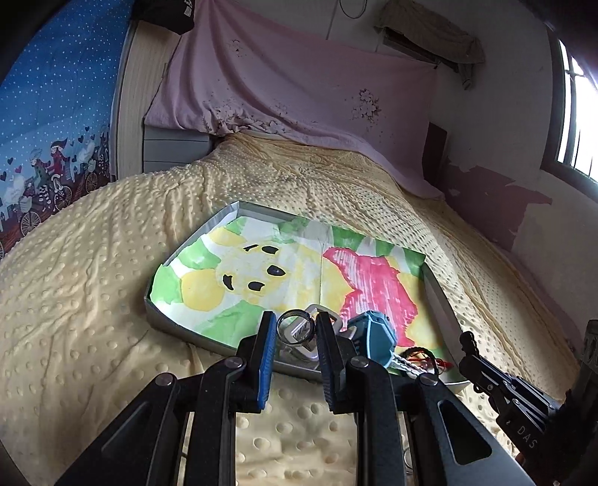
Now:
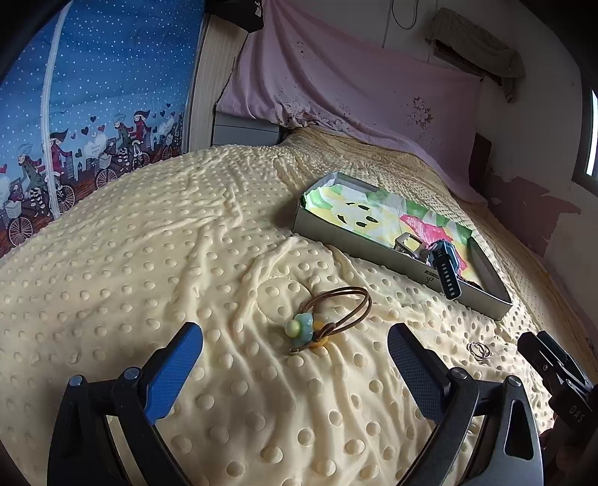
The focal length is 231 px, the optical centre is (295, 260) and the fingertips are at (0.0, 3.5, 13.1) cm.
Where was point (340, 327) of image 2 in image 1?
out of view
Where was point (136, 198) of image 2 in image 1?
[10, 293]
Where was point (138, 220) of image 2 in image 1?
[10, 325]
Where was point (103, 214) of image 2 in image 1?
out of view
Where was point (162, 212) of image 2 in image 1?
[26, 314]
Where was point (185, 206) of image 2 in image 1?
[45, 301]
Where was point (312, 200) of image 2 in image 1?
[187, 262]
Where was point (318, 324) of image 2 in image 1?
out of view
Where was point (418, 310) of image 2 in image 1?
[309, 449]
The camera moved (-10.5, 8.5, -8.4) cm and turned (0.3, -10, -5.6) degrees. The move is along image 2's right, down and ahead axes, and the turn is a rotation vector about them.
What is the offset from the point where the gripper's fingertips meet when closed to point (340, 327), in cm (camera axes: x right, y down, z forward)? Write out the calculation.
Same point in image 1: out of view, so can't triangulate
Depth by eye: about 15.5 cm
Right of the camera: about 3.1 cm
Down from the camera: about 4.7 cm
From the fingertips = (right, down, depth) - fingertips = (3.1, 4.7, 15.5) - (0.0, 3.5, 13.1) = (3.1, 1.2, 2.4) cm
Between the fingers? no
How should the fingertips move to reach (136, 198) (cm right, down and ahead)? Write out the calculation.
Same point in image 1: (10, 293)
Lens distortion: too large to triangulate
Depth by eye: about 24.2 cm
Right of the camera: about -20.8 cm
Down from the camera: about -8.1 cm
From the fingertips = (right, down, depth) - fingertips = (-20.8, -8.1, 24.2) - (0.0, 3.5, 13.1) = (-20.8, -11.6, 11.1) cm
Between the fingers? no
